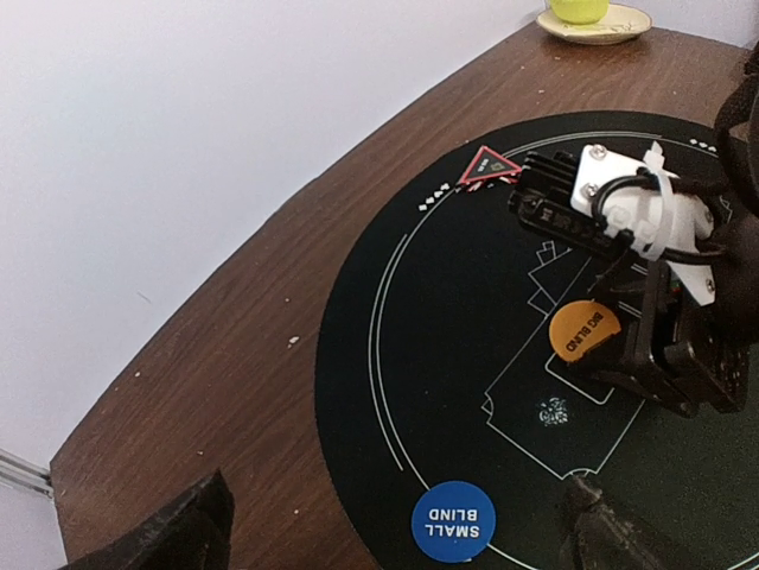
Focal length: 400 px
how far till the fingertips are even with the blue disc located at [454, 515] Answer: I'd say 7.0 centimeters.
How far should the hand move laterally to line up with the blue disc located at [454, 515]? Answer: Looks like 3.5 centimeters to the right.
